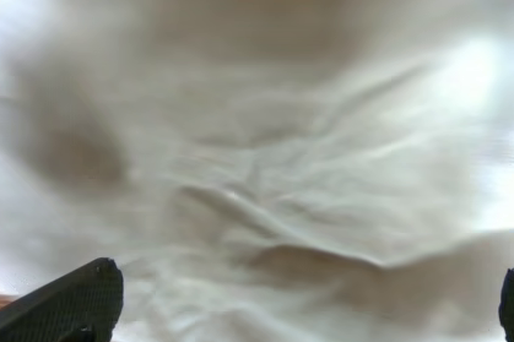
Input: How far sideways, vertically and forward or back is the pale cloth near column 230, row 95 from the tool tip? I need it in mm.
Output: 23mm to the left, 35mm up, 35mm forward
